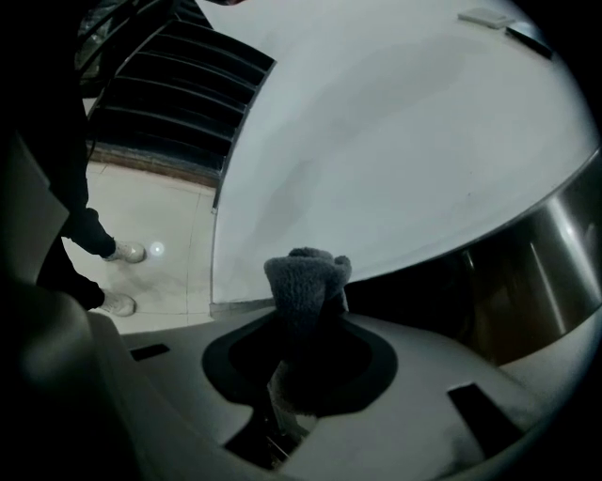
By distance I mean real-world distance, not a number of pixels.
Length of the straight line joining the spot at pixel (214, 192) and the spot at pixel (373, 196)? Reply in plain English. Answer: About 1149 mm, straight-line.
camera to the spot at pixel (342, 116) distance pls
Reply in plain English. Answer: Depth: 174 mm.
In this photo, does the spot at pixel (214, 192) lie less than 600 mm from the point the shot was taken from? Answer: No
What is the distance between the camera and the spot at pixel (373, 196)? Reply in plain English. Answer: 129 mm.
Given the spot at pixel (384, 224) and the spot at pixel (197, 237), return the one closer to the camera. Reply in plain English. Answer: The spot at pixel (384, 224) is the nearer one.
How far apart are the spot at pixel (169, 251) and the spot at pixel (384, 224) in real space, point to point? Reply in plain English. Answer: approx 1060 mm
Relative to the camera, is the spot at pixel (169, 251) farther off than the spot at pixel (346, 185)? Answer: Yes
